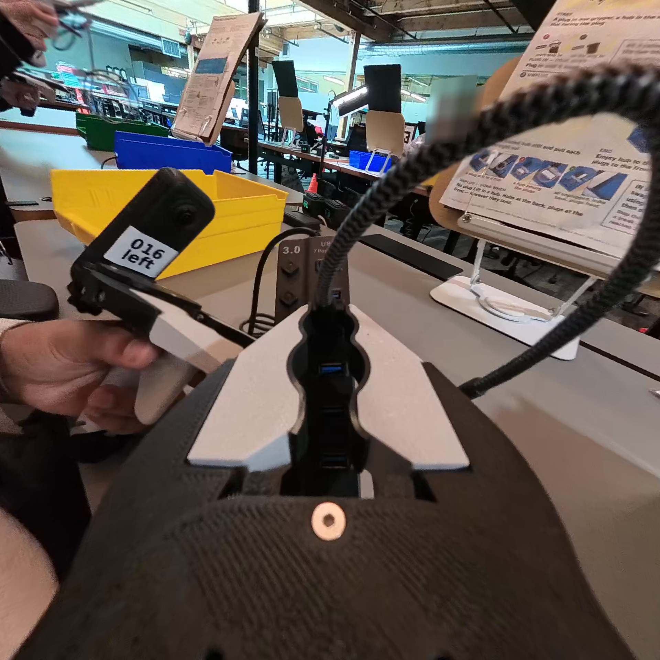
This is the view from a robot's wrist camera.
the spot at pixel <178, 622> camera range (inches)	1.5
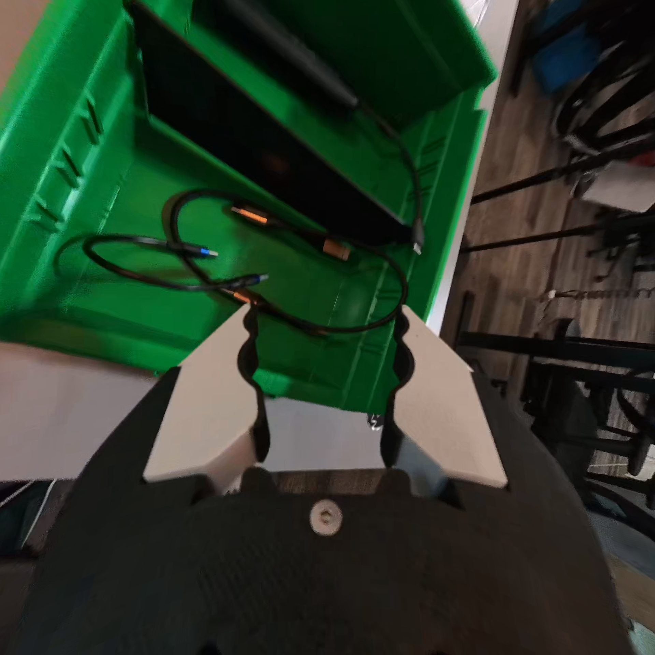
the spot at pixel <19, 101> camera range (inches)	3.3
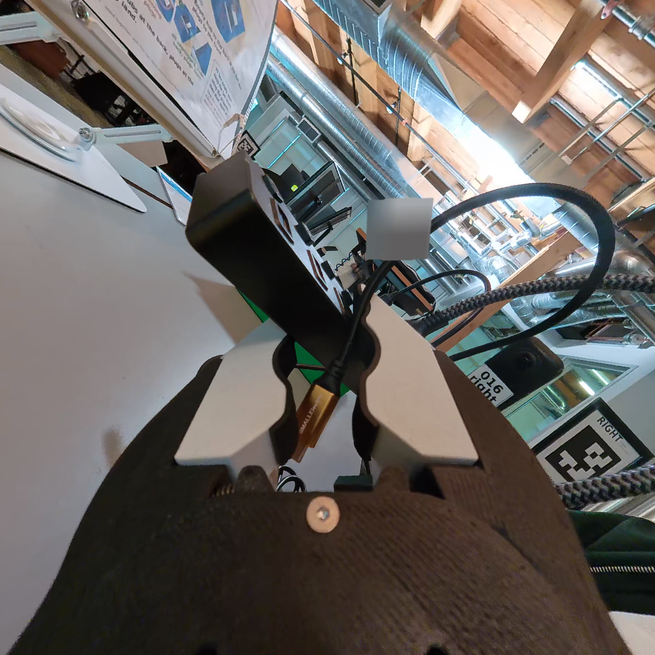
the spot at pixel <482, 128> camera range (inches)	92.3
